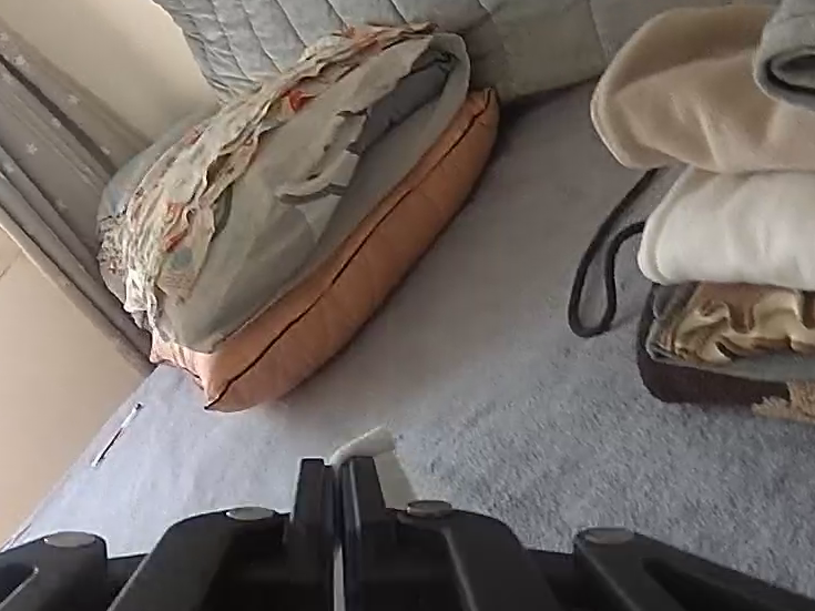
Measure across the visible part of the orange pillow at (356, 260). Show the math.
Actual span ≈ 35.2 cm
Opposite edges: (199, 383), (486, 160)
Apparent span = √((486 - 199)² + (383 - 160)²) = 363 px
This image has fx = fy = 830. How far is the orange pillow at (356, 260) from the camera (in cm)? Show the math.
Distance = focal length · actual span / apparent span = 830 · 35.2 / 363 = 80.5 cm
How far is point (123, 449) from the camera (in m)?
1.251
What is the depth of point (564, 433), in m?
0.395
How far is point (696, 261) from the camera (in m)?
0.268
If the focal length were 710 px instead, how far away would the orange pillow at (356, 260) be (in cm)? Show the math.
Distance = focal length · actual span / apparent span = 710 · 35.2 / 363 = 68.8 cm
